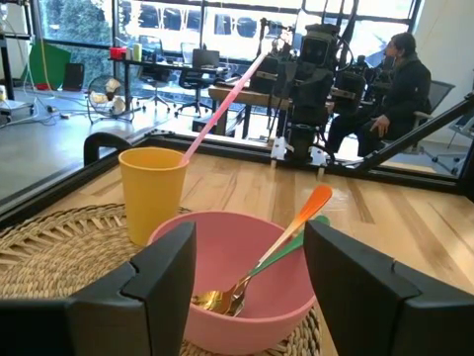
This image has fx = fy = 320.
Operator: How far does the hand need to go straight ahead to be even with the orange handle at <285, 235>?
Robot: 17.8 cm.
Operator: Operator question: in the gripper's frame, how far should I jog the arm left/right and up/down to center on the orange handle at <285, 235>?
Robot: Right 5.0 cm, down 10.1 cm.
